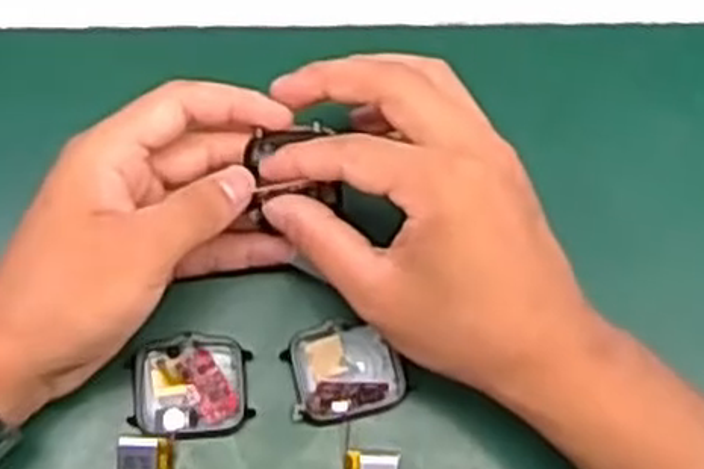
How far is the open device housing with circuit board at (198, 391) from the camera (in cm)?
42.8
